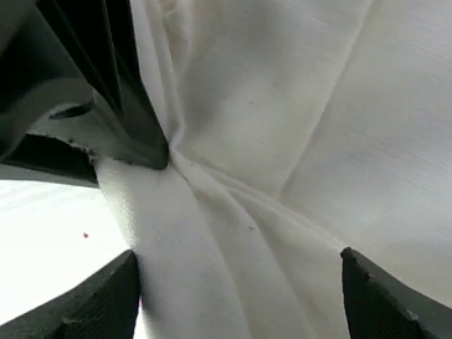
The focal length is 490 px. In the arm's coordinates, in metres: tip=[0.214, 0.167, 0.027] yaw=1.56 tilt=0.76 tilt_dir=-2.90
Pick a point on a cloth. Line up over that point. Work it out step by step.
Cloth: at (395, 76)
Where the gripper would land: (251, 247)
Offset right in the image ≈ 0.044 m
Offset up in the image ≈ 0.056 m
Image right, in the arm's axes = (cos(yaw), sin(yaw)) = (cos(1.56), sin(1.56)) = (0.011, 1.000)
Image up, in the arm's axes = (-sin(yaw), cos(yaw)) = (-1.000, 0.011)
Move = offset right × image right + offset up × image up = 0.044 × (0.011, 1.000) + 0.056 × (-1.000, 0.011) = (-0.056, 0.045) m
Target = tip + move = (0.214, 0.167) + (-0.056, 0.045) = (0.158, 0.212) m
Distance to move = √((-0.056)² + 0.045²) = 0.072 m
Lined up to begin with (within 0.02 m)? 0.072 ≥ 0.02, so no
